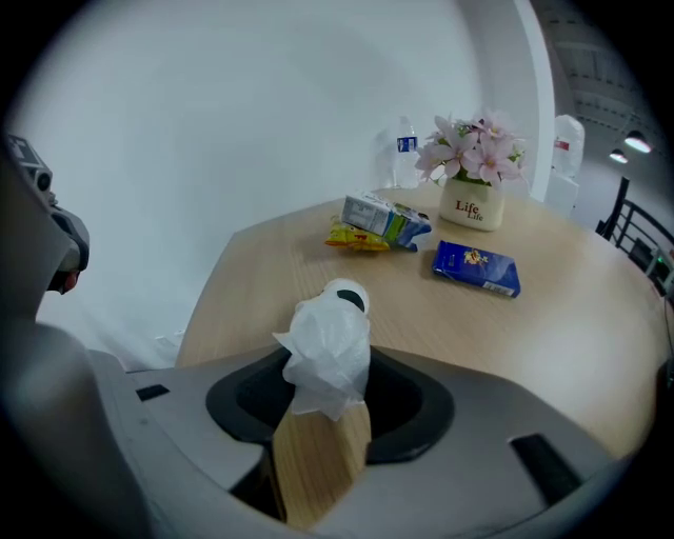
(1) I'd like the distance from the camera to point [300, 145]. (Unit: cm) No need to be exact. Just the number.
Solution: 37
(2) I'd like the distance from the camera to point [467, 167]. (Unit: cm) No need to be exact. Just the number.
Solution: 15
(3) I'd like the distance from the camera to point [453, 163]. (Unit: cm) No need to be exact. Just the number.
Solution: 16
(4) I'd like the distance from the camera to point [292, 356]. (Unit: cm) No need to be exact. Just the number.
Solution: 8
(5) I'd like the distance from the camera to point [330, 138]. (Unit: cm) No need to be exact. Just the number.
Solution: 38
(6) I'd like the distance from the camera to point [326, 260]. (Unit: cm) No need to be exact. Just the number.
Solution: 23
